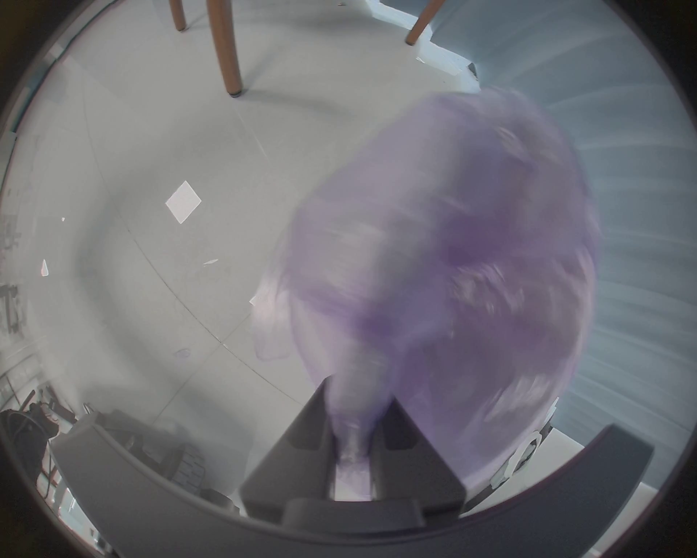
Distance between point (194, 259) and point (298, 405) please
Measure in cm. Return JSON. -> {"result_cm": 29.7}
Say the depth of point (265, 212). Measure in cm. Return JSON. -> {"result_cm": 24.3}
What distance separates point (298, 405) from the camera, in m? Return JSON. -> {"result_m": 0.295}
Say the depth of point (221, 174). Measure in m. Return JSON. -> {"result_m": 0.217}
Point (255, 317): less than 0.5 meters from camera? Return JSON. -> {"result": true}
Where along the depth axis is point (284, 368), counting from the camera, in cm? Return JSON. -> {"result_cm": 28.0}
